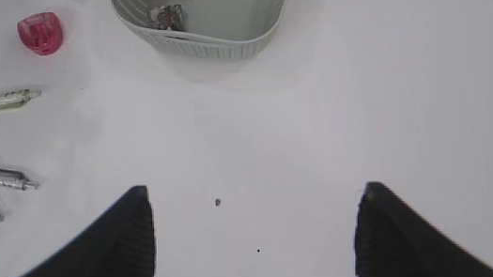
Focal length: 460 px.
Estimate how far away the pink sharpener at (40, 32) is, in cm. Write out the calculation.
Actual span ≈ 4.2 cm
Edges: (35, 15), (48, 54)
Span in the image = √((48 − 35)² + (54 − 15)²) = 41 px
Distance from the camera = focal length × actual span ÷ span in the image = 460 × 4.2 ÷ 41 = 47.1 cm
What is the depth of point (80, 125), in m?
0.455
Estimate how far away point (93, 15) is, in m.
0.482
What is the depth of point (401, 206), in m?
0.103
